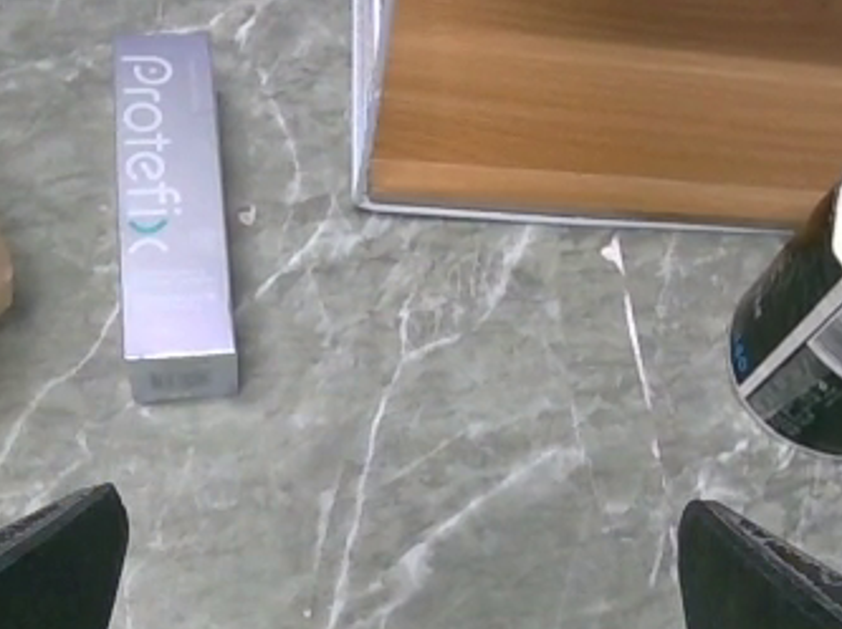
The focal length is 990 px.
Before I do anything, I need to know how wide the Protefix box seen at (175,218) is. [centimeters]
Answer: 4.3 cm
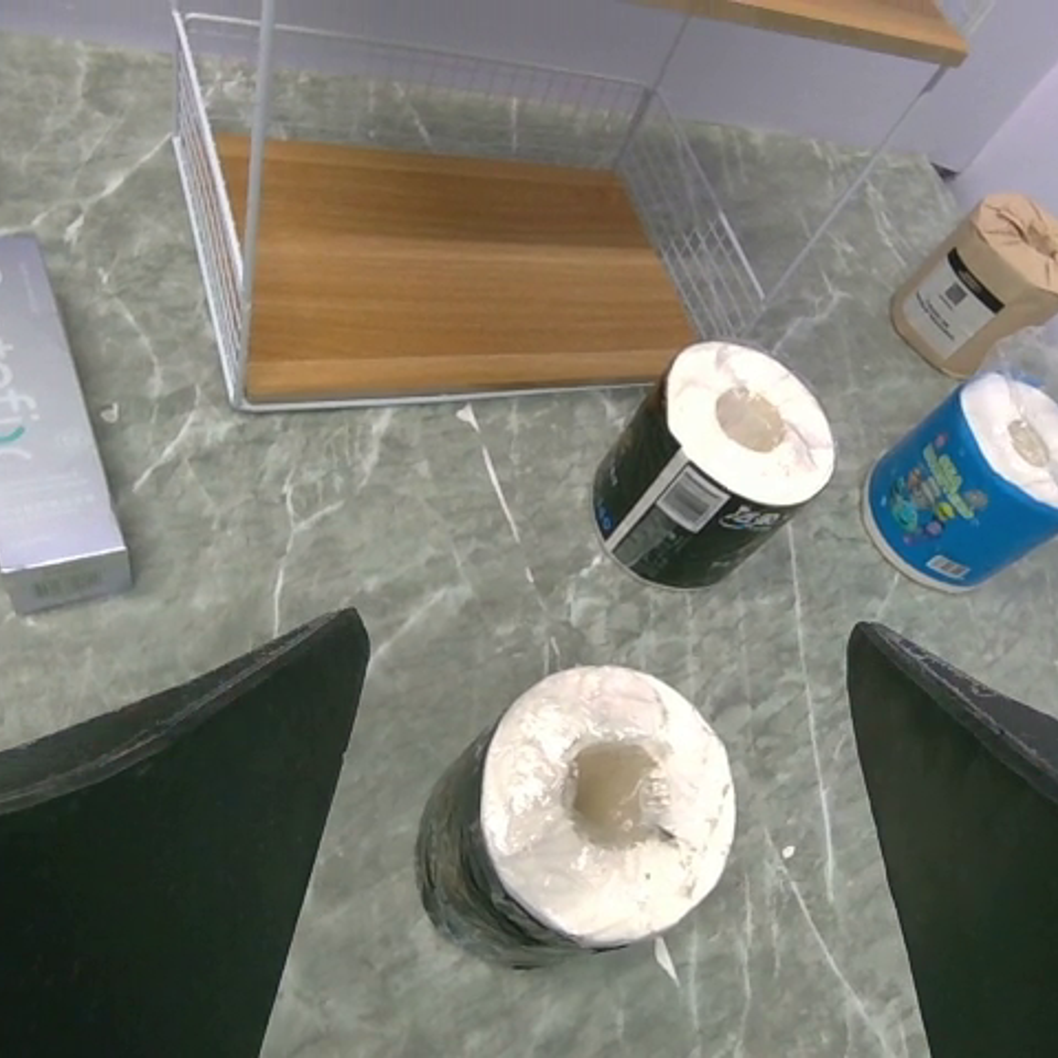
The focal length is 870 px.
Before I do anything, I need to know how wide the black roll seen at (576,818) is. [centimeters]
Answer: 9.3 cm
